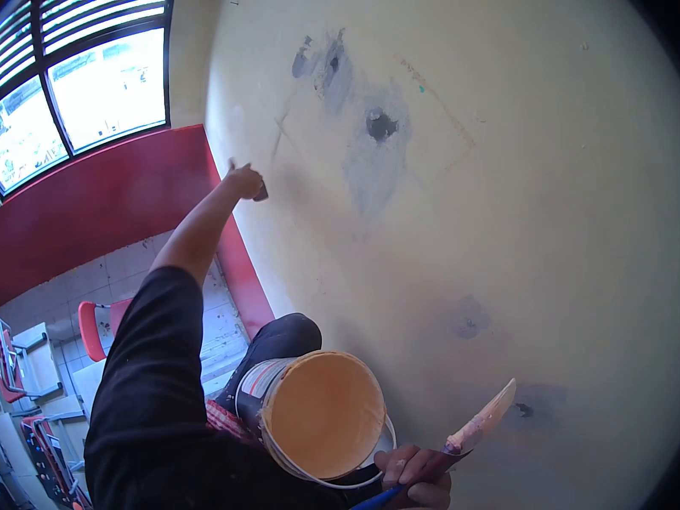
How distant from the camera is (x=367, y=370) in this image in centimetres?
33.7

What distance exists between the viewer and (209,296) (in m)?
2.243

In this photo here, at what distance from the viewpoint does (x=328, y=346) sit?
0.728 m

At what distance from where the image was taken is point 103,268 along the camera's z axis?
5.664 ft

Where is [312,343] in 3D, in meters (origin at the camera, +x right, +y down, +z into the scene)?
(-0.058, 0.190, 0.534)

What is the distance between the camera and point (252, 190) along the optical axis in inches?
21.28

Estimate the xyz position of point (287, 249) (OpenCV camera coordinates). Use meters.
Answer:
(-0.155, -0.016, 0.772)

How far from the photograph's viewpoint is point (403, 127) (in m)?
0.317

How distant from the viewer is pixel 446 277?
33.5 cm

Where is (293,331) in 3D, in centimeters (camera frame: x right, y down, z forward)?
(-9.0, 15.2, 49.6)

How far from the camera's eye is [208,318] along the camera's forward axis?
216.2 cm

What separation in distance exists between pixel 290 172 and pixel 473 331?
20.86 inches

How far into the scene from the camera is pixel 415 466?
0.565 ft
